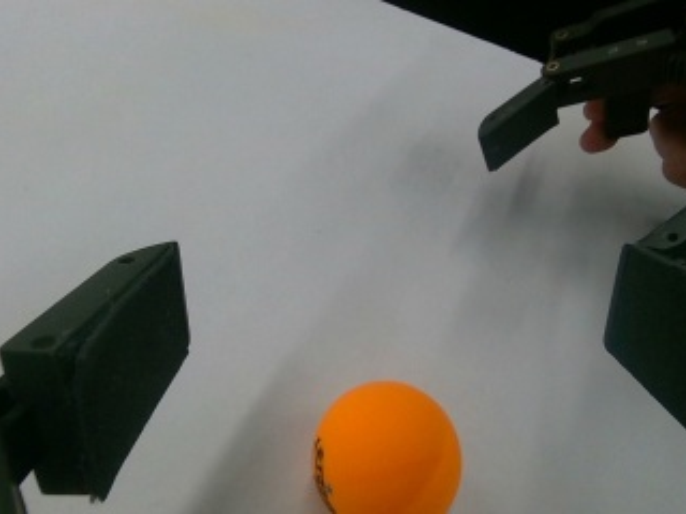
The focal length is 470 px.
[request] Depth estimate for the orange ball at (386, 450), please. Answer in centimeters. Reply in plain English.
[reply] Looking through the camera, the orange ball at (386, 450) is about 11.0 cm away.
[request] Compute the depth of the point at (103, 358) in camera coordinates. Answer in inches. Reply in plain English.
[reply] The point at (103, 358) has a depth from the camera of 2.6 in.
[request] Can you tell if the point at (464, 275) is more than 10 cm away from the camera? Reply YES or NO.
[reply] YES
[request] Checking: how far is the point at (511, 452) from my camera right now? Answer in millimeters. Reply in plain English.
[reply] The camera is separated from the point at (511, 452) by 154 mm.
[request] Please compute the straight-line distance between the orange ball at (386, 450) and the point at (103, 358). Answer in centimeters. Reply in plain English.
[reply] The vector from the orange ball at (386, 450) to the point at (103, 358) has a length of 7.1 cm.
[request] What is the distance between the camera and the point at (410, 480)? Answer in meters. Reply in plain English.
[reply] Measured from the camera, the point at (410, 480) is 0.110 m away.
